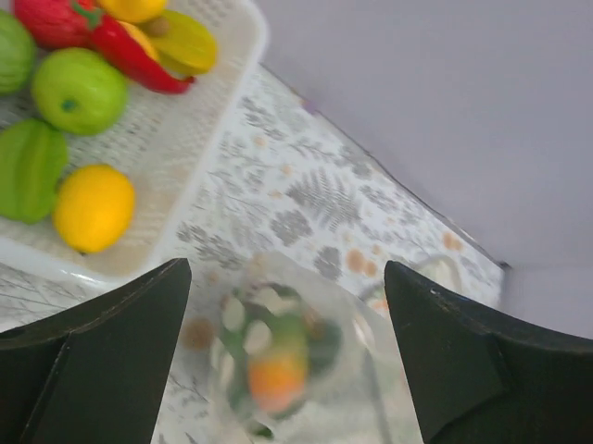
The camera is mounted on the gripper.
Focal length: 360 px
As viewed by the camera, the gripper fingers sit, relative to the lemon located at <94, 212>, on the right.
The gripper lines up with the red chili located at <112, 41> by moving to the left.
From the camera's view, the green round fruit located at <79, 92> is located, with respect to the hand, on the left.
